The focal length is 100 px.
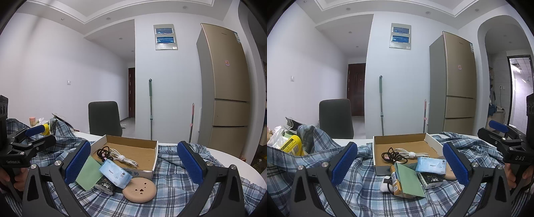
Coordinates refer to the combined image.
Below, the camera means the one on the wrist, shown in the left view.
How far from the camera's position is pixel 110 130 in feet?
4.004

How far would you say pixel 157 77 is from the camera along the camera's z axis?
1346 mm

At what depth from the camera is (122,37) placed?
2076 millimetres

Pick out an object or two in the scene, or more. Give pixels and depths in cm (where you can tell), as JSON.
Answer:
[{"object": "coiled white cable", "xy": [123, 158]}, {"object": "black packet", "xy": [105, 184], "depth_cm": 19.5}, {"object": "blue tissue pack", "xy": [114, 172], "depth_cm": 21.0}, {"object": "blue plaid cloth", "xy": [170, 197]}, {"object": "open cardboard box", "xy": [155, 155]}, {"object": "green cloth", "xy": [88, 175], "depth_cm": 21.4}]

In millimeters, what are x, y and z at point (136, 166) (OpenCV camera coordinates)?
(11, 179, 298)

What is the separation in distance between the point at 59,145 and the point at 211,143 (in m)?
1.168

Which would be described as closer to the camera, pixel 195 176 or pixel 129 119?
pixel 195 176

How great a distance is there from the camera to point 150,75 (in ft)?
4.518

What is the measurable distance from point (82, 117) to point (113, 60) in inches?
84.54

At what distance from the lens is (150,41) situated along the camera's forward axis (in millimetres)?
1285

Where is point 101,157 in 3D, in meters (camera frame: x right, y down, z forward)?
(-0.113, 0.167, 0.330)

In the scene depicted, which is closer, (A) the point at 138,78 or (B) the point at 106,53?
(A) the point at 138,78

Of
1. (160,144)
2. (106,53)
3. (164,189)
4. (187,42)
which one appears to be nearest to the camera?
(164,189)

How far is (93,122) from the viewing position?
45.07 inches

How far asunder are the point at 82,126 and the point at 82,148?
2.321m

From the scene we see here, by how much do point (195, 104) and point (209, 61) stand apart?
629 mm

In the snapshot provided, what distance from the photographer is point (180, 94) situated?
1264 millimetres

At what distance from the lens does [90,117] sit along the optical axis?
1.134 metres
